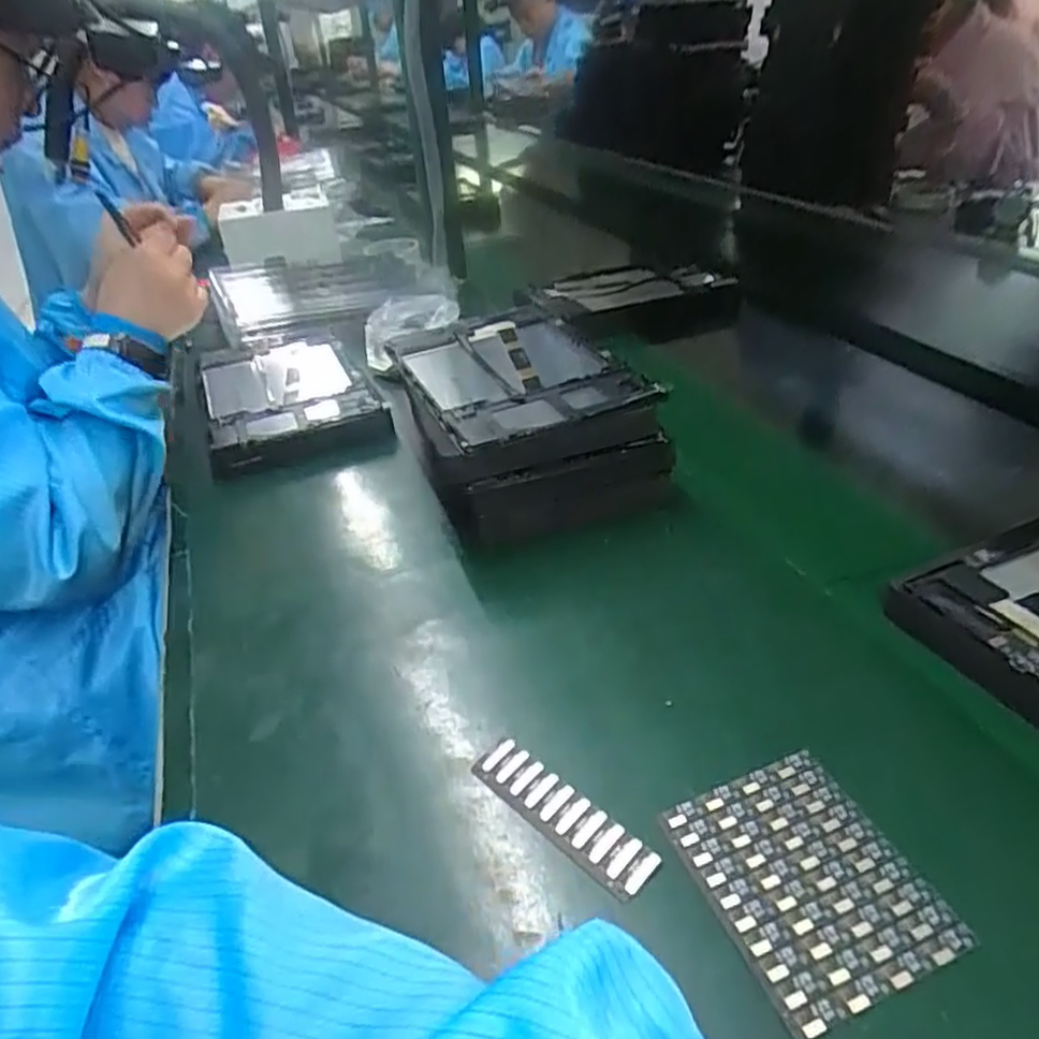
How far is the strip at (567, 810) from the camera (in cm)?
34.4
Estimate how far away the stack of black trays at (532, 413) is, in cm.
59.0
